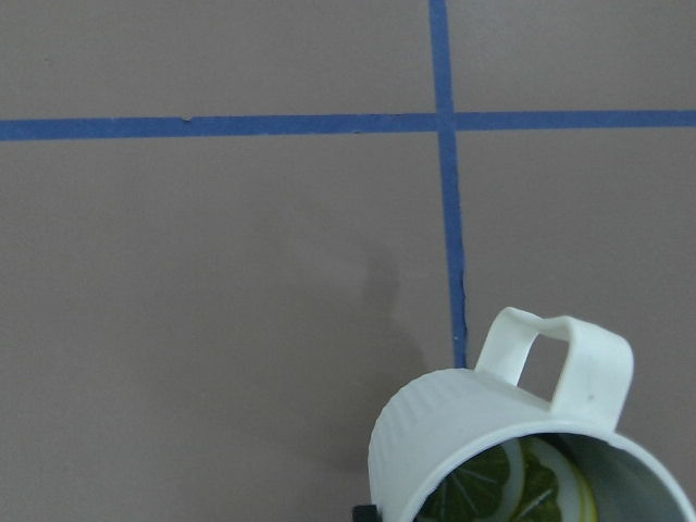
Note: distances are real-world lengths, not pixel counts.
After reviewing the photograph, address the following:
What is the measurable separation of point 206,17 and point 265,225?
0.356ft

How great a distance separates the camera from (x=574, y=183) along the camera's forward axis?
28.4cm

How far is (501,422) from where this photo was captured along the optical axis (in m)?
0.17

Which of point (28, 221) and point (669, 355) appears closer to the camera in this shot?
point (28, 221)

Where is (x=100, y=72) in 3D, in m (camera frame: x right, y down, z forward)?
(-0.120, -0.093, 0.244)

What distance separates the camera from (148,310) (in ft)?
0.80

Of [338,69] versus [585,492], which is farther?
[338,69]

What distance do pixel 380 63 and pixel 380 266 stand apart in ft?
0.35

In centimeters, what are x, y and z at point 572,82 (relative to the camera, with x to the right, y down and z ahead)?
(12.7, -10.3, 28.6)

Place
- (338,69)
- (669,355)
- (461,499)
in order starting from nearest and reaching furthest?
(461,499) → (338,69) → (669,355)

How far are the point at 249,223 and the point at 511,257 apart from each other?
0.14 m

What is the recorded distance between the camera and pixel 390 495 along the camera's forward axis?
16.6 cm

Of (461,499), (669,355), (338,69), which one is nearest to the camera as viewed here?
(461,499)

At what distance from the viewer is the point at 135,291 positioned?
0.24 m

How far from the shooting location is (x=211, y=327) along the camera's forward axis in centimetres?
24.9

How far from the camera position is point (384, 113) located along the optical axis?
0.27m

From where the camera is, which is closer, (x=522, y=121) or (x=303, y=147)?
(x=303, y=147)

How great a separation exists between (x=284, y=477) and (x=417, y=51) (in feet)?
0.76

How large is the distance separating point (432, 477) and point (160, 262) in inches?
6.42

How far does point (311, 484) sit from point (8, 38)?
262 millimetres

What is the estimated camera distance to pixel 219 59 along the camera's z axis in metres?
0.25

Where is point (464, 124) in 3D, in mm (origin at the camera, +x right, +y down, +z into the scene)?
(63, -75, 274)

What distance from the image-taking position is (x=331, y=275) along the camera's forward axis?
26.0 centimetres
